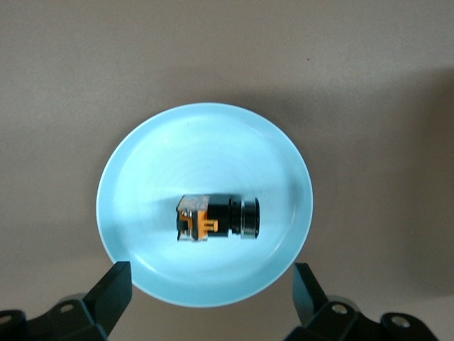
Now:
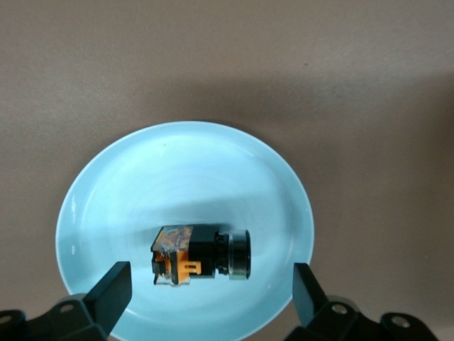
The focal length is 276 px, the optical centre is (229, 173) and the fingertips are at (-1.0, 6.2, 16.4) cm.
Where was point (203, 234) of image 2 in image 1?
[219, 198]
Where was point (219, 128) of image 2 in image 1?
[233, 109]
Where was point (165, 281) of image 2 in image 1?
[187, 238]
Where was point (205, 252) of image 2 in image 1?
[221, 213]
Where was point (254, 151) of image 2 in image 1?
[263, 132]
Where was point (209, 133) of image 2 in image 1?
[224, 114]
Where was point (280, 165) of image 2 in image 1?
[286, 144]
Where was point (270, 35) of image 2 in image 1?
[279, 34]
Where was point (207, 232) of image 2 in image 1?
[223, 198]
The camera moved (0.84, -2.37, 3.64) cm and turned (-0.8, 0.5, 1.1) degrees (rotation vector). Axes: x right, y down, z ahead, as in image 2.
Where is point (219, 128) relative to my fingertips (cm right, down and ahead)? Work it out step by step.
Same point in image 1: (233, 109)
Lens distortion: small
Corrected for the turn = (233, 109) rotated by (0.8, -0.5, -1.1) degrees = (229, 105)
Shift in y = 105 - 128 = -23 px
Pixels from centre = 105 - 173 = -68 px
Depth = (focal length * move down - pixels from centre * move ahead) / shift = (276 * (-2.37) - (-68) * 3.64) / (-23) = (-654.12 - (-247.52)) / (-23) = -406.6 / (-23) = 17.7 cm
Right of the camera = (x - centre x) * depth / focal length = (219 - 229) * 17.7 / 276 = -0.6 cm
Down from the camera = (y - centre y) * depth / focal length = (128 - 173) * 17.7 / 276 = -2.9 cm
Offset = (right, down, depth) - fingertips = (-0.6, -2.9, 17.7) - (-1.0, 6.2, 16.4) = (0.4, -9.1, 1.3) cm
Between the fingers? no
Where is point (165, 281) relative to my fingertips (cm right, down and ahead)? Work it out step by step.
Same point in image 1: (187, 238)
Lens distortion: small
Corrected for the turn = (187, 238) rotated by (0.8, -0.5, -1.1) degrees = (186, 235)
Shift in y = 235 - 281 = -46 px
Pixels from centre = 235 - 173 = 62 px
Depth = (focal length * move down - pixels from centre * move ahead) / shift = (276 * (-2.37) - 62 * 3.64) / (-46) = (-654.12 - 225.68) / (-46) = -879.8 / (-46) = 19.1 cm
Right of the camera = (x - centre x) * depth / focal length = (165 - 229) * 19.1 / 276 = -4.4 cm
Down from the camera = (y - centre y) * depth / focal length = (281 - 173) * 19.1 / 276 = 7.5 cm
Offset = (right, down, depth) - fingertips = (-4.4, 7.5, 19.1) - (-1.0, 6.2, 16.4) = (-3.4, 1.3, 2.7) cm
Between the fingers? no
